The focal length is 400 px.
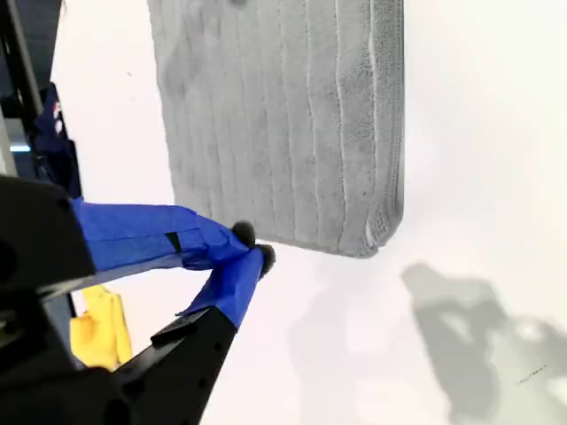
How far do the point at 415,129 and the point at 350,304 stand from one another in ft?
0.342

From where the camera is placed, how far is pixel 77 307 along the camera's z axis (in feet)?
2.006

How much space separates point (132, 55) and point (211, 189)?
6.04 inches

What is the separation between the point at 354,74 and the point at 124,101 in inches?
10.37

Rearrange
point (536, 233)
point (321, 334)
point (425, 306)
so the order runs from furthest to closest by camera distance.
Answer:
1. point (321, 334)
2. point (425, 306)
3. point (536, 233)

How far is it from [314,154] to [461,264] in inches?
3.75

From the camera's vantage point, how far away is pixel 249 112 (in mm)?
256

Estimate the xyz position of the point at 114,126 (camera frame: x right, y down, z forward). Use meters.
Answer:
(-0.174, -0.087, 0.408)

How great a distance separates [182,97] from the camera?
30.7 cm

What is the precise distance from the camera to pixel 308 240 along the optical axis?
0.242 metres

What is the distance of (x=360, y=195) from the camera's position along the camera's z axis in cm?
21.3

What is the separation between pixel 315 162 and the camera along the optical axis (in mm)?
228

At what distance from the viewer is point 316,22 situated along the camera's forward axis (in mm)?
208

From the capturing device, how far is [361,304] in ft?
0.744

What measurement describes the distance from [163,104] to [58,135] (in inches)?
12.22

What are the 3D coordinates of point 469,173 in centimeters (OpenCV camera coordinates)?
(8.1, -1.7, 17.8)

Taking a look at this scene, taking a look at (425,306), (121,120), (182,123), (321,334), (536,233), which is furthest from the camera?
(121,120)

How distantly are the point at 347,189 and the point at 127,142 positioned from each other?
265 mm

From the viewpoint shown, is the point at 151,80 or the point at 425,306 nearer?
the point at 425,306

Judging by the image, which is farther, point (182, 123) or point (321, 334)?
point (182, 123)

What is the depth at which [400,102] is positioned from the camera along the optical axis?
19.0 cm

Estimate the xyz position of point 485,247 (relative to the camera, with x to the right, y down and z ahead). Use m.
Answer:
(0.088, 0.016, 0.178)

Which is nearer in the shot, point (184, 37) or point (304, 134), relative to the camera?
point (304, 134)
